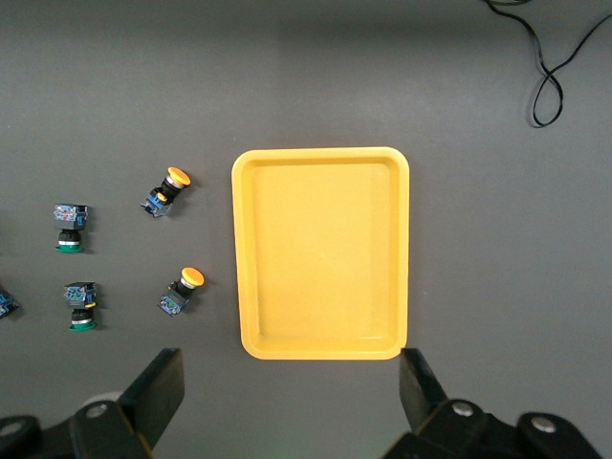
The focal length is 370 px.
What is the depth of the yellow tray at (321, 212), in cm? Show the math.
Actual span ≈ 33.1 cm
Opposite edges: (320, 148), (320, 359)
Span in pixels = 359 - 148 = 211 px
Distance = focal length * actual span / span in pixels = 370 * 33.1 / 211 = 58.0 cm
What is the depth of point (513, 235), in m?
0.58
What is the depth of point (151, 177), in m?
0.60
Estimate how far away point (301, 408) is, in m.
0.65
